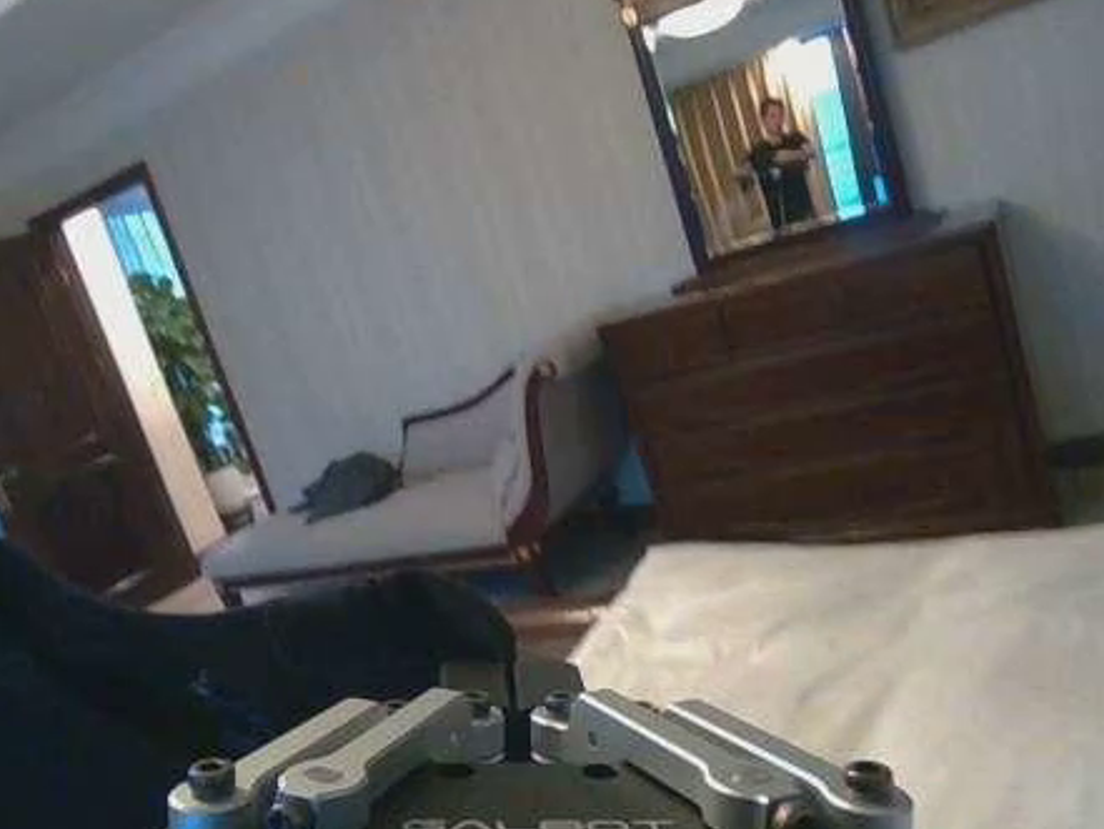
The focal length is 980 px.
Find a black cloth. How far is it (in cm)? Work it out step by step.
Position in the image: (782, 181)
Edge pixels: (776, 142), (798, 221)
Span in pixels = √((798 − 776)² + (221 − 142)²) = 82 px
Physical span ≈ 25.8 cm
Depth = focal length × physical span / span in pixels = 980 × 25.8 / 82 = 308.3 cm
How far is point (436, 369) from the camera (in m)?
3.999
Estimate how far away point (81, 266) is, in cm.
493.6
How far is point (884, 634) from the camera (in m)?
1.208
